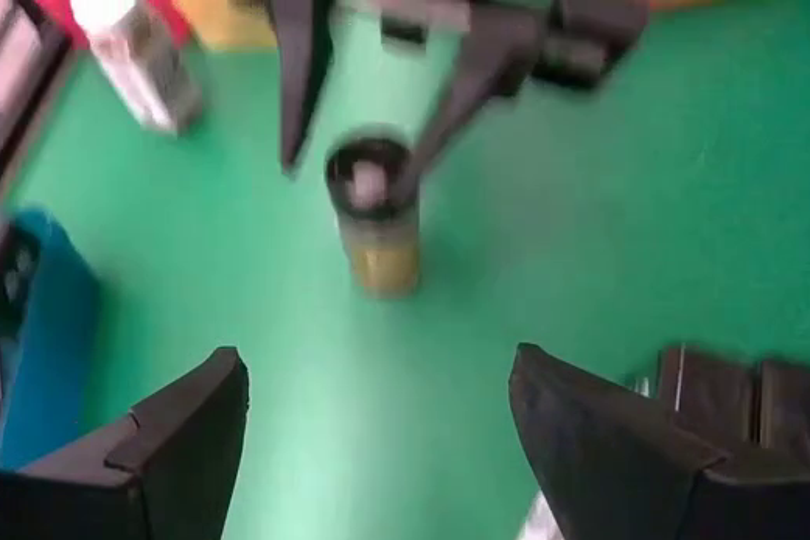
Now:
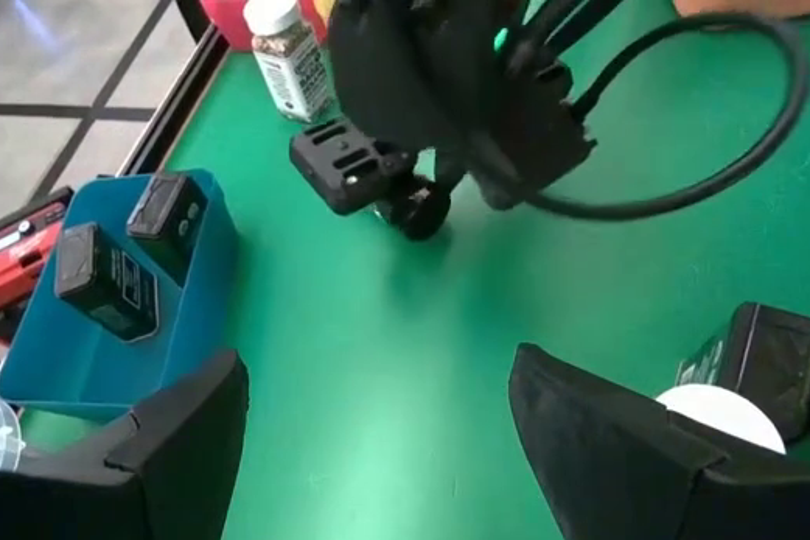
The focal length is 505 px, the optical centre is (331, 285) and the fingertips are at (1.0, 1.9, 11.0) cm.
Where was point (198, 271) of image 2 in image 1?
[38, 332]
